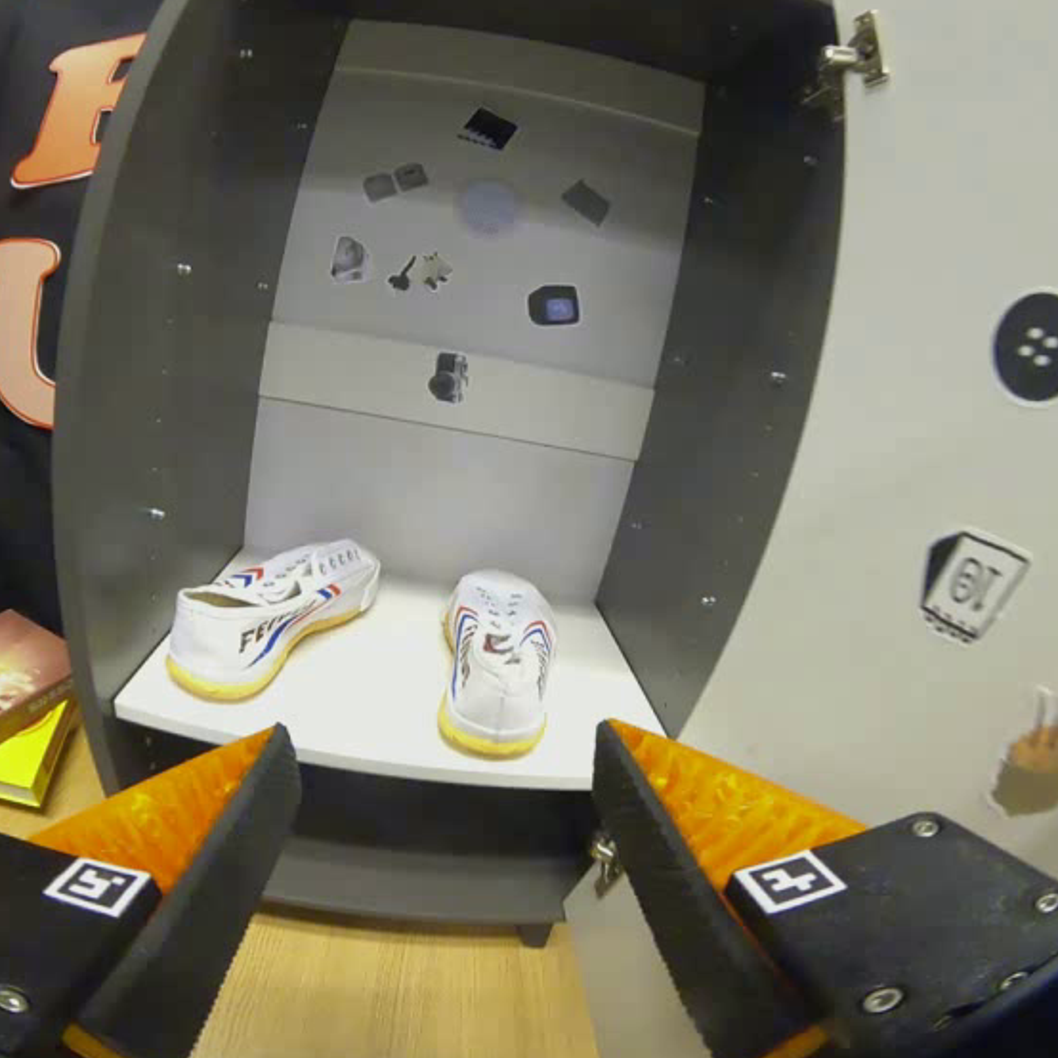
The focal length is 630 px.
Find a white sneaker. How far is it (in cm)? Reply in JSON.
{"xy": [501, 621], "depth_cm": 41.7}
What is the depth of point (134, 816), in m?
0.09
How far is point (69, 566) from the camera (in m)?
0.27
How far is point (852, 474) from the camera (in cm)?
23.1
